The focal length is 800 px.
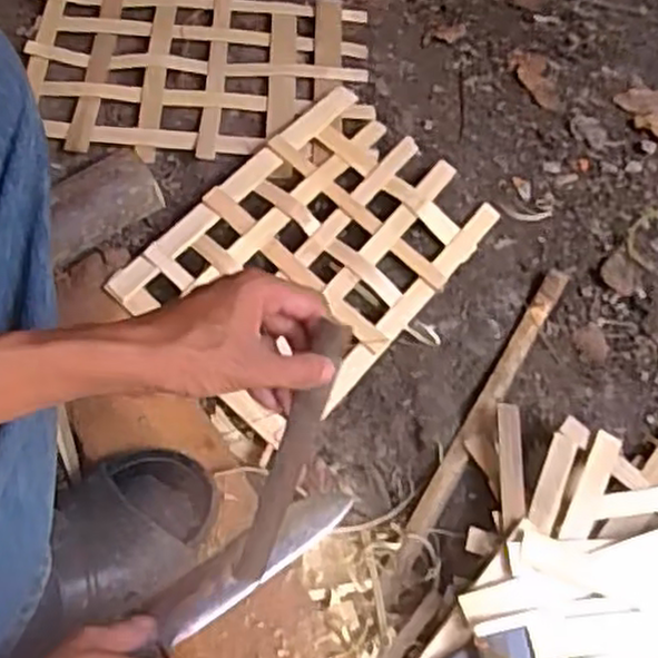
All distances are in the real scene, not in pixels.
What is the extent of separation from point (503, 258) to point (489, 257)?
0.047ft

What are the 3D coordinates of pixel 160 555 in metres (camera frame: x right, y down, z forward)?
(-0.128, 0.169, 0.600)

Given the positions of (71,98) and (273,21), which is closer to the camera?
(71,98)

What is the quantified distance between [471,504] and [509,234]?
285mm

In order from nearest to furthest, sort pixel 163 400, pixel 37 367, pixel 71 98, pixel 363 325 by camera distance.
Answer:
pixel 37 367, pixel 163 400, pixel 363 325, pixel 71 98

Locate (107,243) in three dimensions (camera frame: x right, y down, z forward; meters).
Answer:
(-0.222, -0.086, 0.771)

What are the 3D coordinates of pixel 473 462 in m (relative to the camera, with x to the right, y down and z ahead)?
(0.125, 0.116, 0.740)

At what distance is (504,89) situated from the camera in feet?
3.066

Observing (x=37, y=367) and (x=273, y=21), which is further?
(x=273, y=21)

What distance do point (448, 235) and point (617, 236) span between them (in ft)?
0.561

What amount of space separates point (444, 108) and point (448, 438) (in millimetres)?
386

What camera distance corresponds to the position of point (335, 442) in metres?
0.758

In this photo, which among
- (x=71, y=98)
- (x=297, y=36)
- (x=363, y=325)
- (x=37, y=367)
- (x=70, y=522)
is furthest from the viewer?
(x=297, y=36)

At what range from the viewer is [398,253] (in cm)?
80.6

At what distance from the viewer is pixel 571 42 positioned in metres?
0.984

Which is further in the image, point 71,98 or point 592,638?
point 71,98

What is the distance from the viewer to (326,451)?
0.755 meters

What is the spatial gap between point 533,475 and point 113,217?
0.455 meters

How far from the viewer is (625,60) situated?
0.975 meters

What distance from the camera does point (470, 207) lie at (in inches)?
33.63

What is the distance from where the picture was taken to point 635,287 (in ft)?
2.713

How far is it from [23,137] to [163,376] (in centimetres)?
16.8

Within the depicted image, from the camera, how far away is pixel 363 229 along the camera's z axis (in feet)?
2.647
